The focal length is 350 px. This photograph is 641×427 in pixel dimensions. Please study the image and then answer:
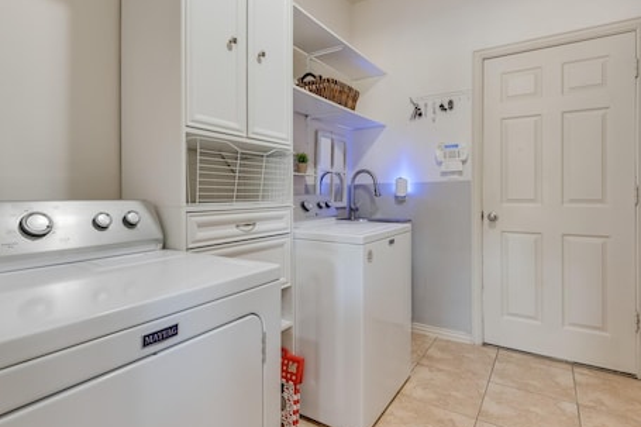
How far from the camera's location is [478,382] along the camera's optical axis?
6.83 ft

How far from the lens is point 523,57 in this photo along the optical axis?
228cm

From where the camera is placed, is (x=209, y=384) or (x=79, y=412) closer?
(x=79, y=412)

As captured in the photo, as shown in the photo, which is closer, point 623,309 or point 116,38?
point 116,38

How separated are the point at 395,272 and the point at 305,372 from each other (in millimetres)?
673

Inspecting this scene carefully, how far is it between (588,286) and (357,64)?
2.13 meters

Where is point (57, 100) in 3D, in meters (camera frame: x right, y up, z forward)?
(-0.97, 0.42, 1.22)

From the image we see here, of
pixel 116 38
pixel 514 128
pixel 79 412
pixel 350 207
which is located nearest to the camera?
pixel 79 412

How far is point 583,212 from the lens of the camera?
2.21 m

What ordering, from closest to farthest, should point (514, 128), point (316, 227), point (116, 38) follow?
point (116, 38)
point (316, 227)
point (514, 128)

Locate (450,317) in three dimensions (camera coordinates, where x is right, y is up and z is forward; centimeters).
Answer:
(95, -75, 264)

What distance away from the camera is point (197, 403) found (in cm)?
81

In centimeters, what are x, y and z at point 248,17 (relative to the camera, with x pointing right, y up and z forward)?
(-31, 85, 141)

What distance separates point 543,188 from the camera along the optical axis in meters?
2.31

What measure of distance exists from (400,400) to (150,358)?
1.58 meters

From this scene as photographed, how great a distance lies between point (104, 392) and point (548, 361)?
2.58m

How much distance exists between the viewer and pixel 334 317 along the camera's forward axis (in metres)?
1.64

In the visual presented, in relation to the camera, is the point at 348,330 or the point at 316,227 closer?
the point at 348,330

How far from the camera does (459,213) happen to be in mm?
2536

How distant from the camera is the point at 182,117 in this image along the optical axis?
3.85 feet

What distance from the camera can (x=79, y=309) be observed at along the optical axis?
2.07 feet

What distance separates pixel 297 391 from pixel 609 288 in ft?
6.44

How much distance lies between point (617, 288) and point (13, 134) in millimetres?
3073
